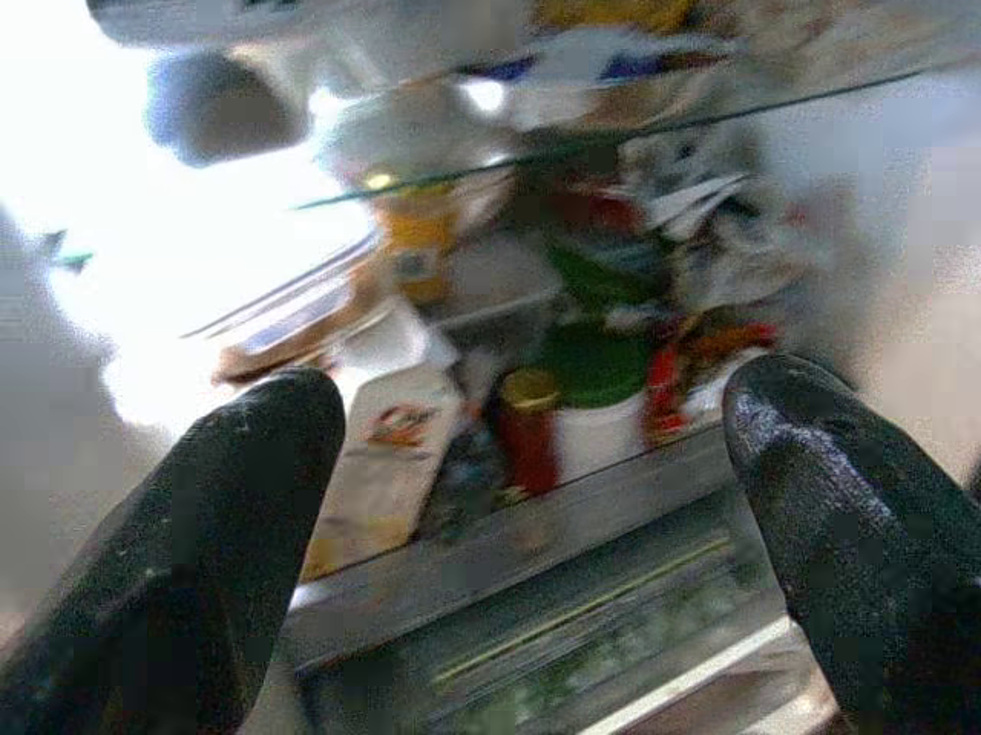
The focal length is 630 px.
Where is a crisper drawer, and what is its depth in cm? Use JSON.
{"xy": [554, 654], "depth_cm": 48.8}
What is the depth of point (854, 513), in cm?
6.6
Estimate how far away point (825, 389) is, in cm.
8.3
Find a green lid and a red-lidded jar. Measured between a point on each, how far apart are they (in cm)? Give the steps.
Green lid: pixel (618, 371), depth ≈ 46.8 cm
Red-lidded jar: pixel (529, 394), depth ≈ 43.5 cm
Offset in the image plane ≈ 7.0 cm
Depth offset = 46.8 - 43.5 = 3.3 cm
Straight-line distance = √(offset in the image plane² + depth offset²) = √(7.0² + 3.3²) = 7.7 cm
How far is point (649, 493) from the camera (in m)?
0.535
